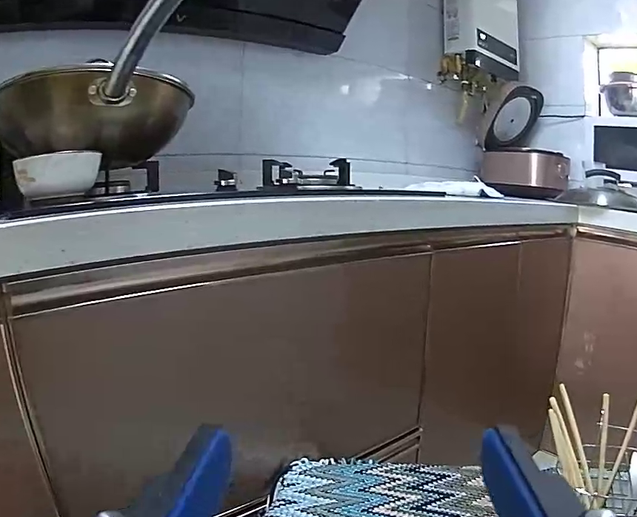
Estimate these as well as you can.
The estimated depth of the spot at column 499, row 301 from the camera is 32.9 in.
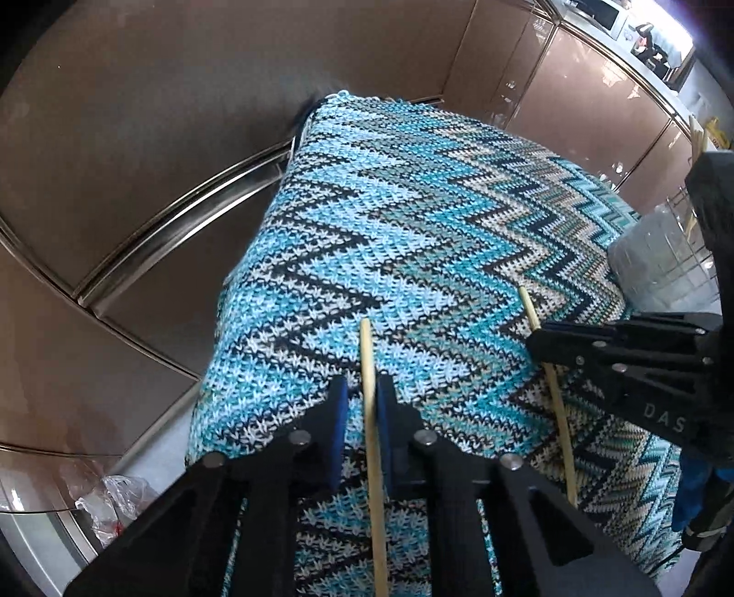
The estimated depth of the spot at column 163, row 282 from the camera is 9.0 in.
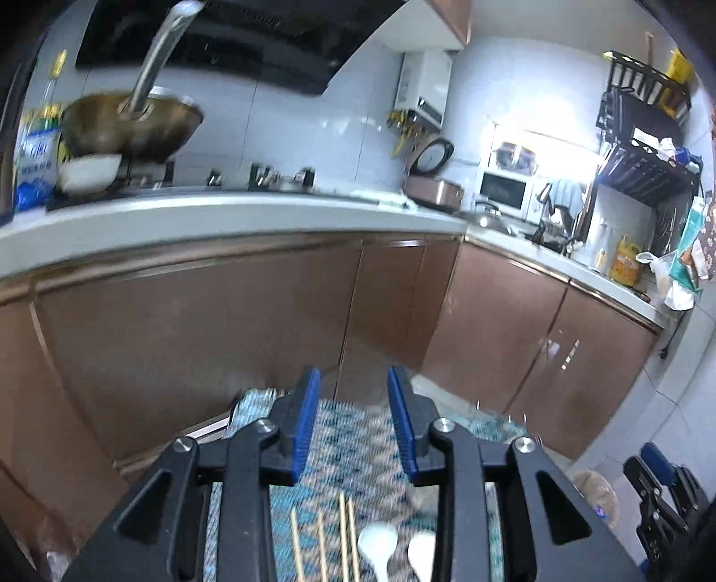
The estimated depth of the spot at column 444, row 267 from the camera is 37.8 in.
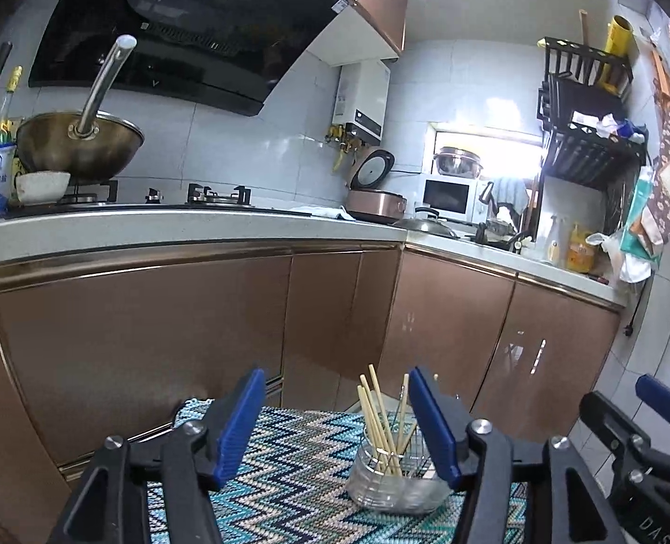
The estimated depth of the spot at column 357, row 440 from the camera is 16.7 in.
